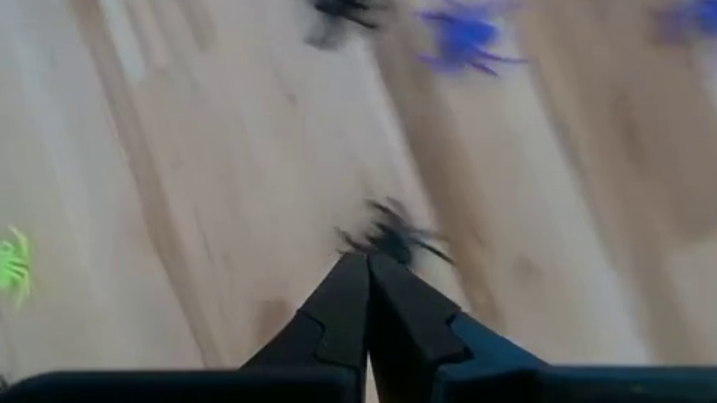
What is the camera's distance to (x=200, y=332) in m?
0.170

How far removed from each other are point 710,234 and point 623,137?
37 millimetres

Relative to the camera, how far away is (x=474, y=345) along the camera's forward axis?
6.5cm

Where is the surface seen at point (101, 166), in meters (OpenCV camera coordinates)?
(-0.099, -0.013, 0.174)

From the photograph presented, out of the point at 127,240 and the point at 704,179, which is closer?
the point at 704,179

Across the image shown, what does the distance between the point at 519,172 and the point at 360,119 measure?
54 millimetres

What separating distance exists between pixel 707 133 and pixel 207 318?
6.74 inches

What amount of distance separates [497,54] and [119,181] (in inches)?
5.61

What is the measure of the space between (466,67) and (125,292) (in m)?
0.148

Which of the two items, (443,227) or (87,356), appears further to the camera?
(87,356)

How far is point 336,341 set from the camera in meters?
0.065

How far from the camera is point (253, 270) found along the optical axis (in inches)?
6.52

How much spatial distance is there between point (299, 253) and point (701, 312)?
0.404 feet

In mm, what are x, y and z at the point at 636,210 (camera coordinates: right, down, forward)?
(83, 3, 147)

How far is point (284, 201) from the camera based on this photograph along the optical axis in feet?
0.535

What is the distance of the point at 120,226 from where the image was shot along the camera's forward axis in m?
0.173

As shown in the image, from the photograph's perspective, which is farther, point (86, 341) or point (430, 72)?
point (86, 341)

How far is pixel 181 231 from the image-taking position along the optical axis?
6.67 inches

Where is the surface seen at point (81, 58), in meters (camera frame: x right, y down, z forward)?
(-0.108, -0.056, 0.173)

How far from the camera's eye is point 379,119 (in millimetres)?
157

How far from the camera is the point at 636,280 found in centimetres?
14.7
